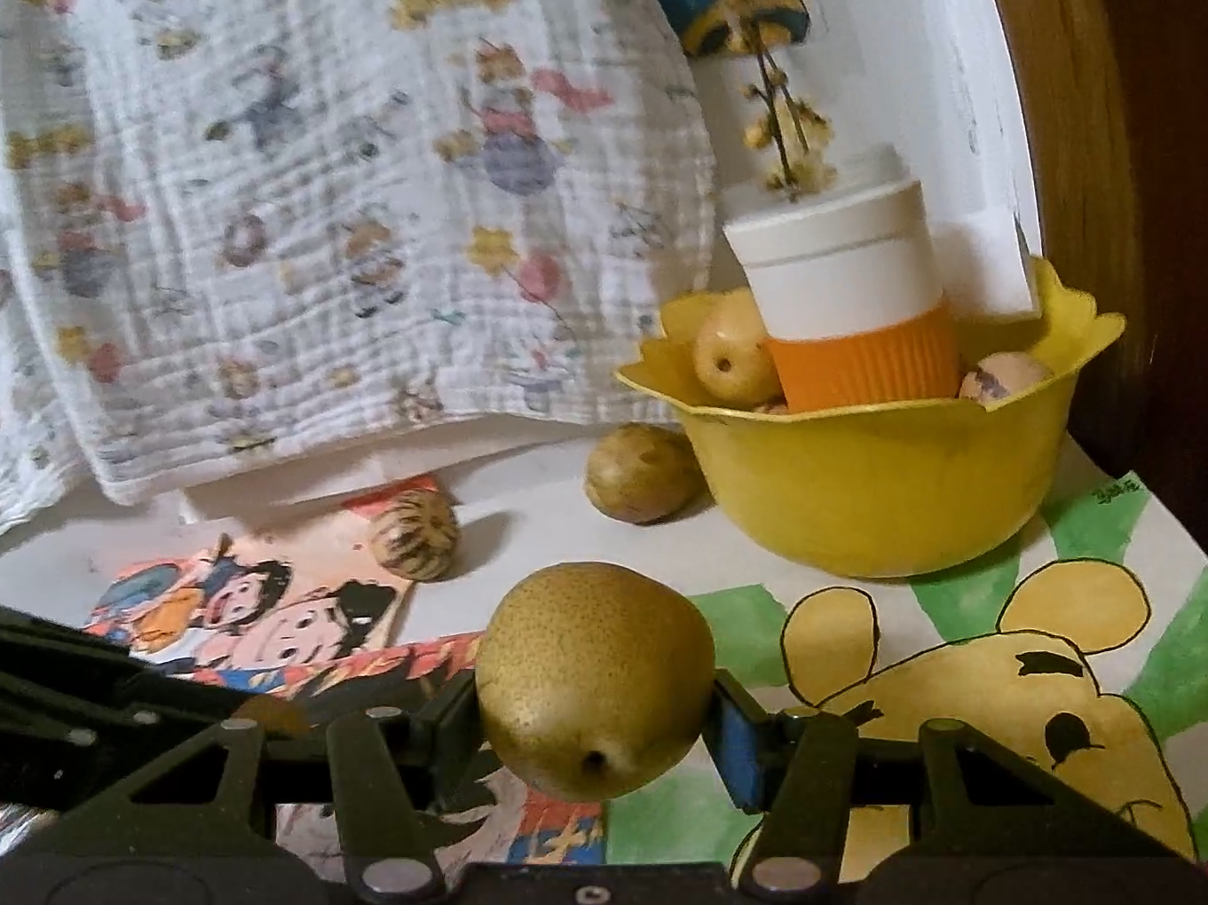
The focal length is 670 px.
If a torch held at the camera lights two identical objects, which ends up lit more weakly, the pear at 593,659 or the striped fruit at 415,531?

The striped fruit.

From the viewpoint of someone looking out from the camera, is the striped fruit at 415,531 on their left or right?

Left.

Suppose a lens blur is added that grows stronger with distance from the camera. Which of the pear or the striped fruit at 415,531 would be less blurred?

The pear.

